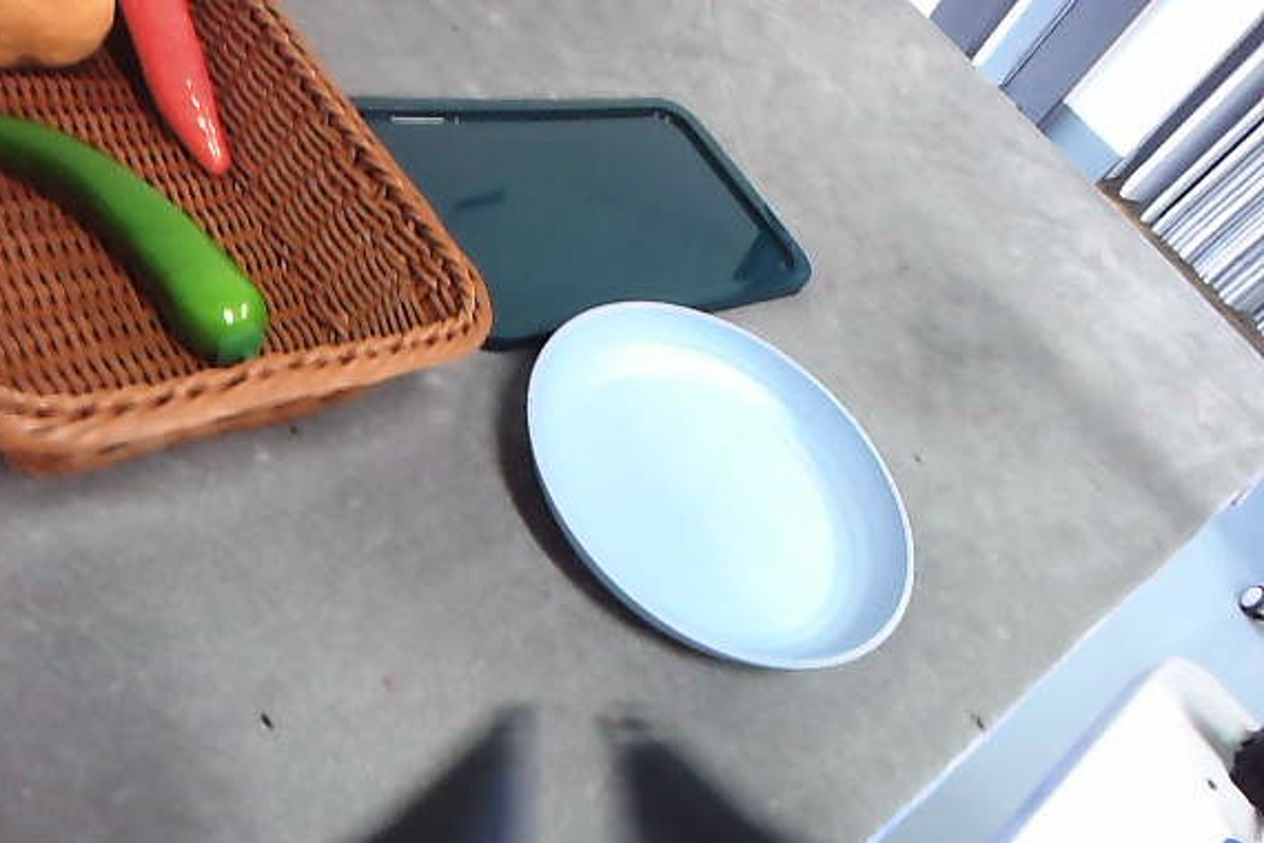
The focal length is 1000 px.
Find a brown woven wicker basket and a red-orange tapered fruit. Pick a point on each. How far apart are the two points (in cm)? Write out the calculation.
Brown woven wicker basket: at (367, 245), depth ≈ 40.3 cm
Red-orange tapered fruit: at (178, 78), depth ≈ 41.5 cm
Difference in the image plane ≈ 10.6 cm
Depth difference = 41.5 - 40.3 = 1.2 cm
Straight-line distance = sqrt(difference in the image plane^2 + depth difference^2) = sqrt(10.6^2 + 1.2^2) = 10.7 cm
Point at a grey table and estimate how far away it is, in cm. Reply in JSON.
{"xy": [178, 644], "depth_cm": 32.4}
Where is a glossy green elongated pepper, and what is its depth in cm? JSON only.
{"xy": [89, 200], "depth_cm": 36.6}
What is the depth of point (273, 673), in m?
0.333
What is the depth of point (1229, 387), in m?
0.806
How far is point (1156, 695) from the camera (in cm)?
53.2
